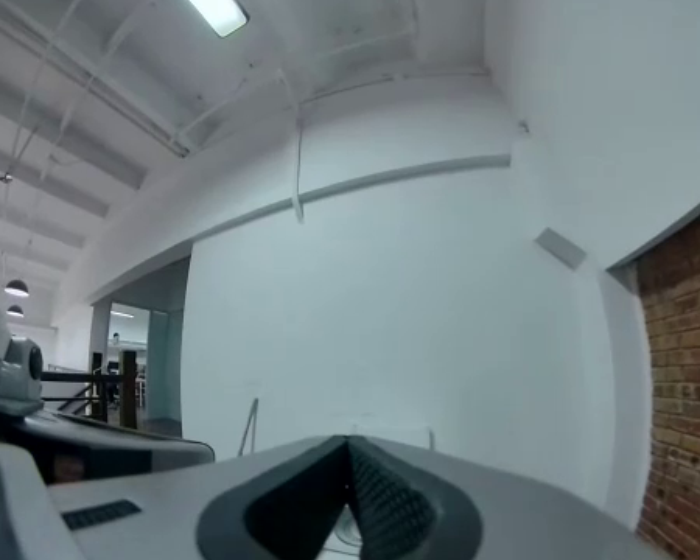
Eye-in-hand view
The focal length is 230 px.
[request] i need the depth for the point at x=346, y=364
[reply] roughly 1.04 m
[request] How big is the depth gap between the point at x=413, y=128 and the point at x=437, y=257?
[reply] roughly 0.25 m
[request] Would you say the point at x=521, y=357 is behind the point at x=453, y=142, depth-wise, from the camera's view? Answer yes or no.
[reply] no
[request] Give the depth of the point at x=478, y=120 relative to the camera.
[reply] roughly 1.21 m
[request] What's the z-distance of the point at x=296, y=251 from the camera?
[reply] roughly 1.33 m
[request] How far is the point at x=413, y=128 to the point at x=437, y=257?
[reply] roughly 0.86 m
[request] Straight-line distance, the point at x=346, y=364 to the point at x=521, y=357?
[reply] roughly 0.78 m
